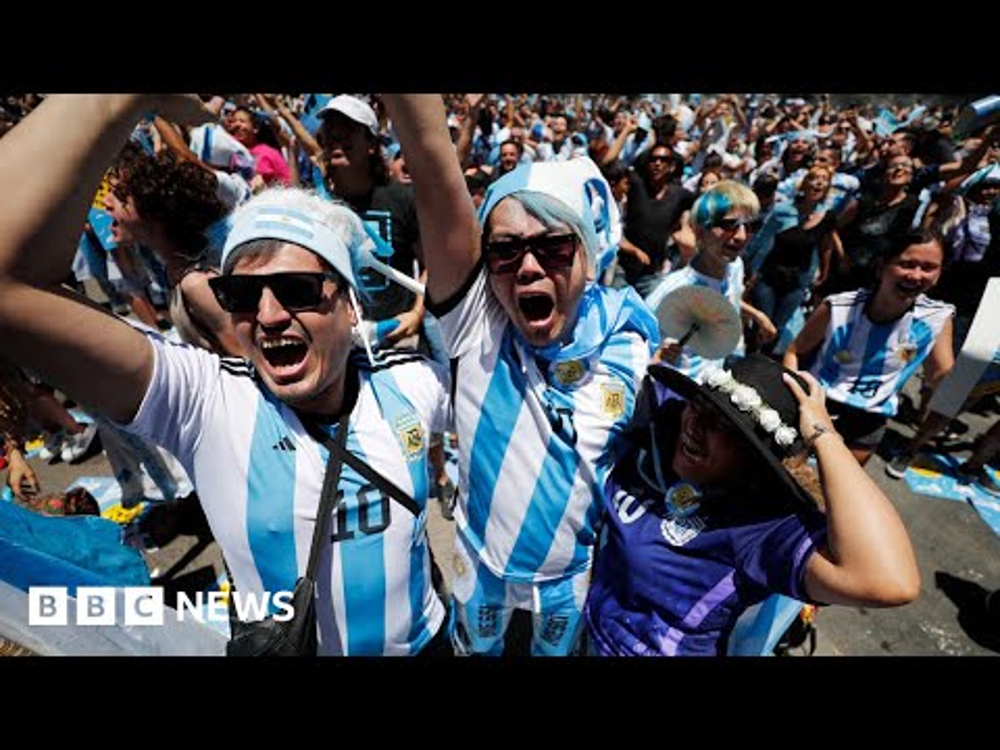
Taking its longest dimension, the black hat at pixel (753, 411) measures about 30.4 centimetres.
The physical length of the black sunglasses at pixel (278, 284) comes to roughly 16.7 centimetres.
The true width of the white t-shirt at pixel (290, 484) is 56.8 centimetres.
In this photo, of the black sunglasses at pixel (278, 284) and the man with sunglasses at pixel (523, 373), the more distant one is the man with sunglasses.
